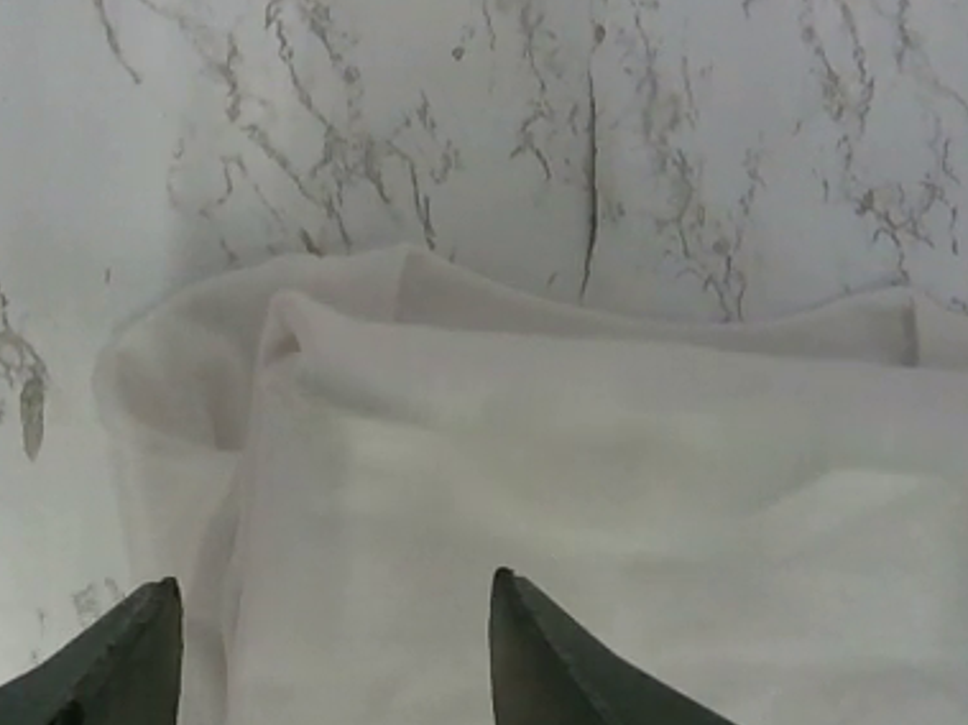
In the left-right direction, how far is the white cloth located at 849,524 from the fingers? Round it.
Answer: 5 inches to the right.
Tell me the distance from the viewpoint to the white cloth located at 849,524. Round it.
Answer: 10 inches.
